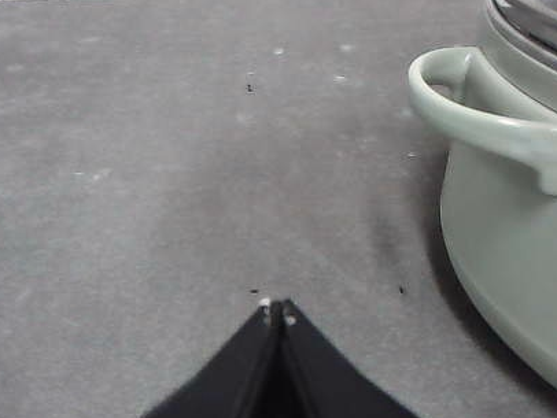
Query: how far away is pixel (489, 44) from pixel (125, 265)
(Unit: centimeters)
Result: 20.8 cm.
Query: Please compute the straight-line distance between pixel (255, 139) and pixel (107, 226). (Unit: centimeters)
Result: 12.9 cm.
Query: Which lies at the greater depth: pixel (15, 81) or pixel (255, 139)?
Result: Pixel (15, 81).
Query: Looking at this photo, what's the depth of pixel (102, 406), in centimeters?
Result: 25.9 cm.
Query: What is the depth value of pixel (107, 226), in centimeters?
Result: 35.8 cm.
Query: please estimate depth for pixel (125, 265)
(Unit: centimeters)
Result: 33.0 cm.
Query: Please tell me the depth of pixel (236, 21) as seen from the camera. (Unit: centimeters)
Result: 64.4 cm.
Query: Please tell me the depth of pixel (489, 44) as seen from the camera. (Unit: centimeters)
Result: 24.4 cm.
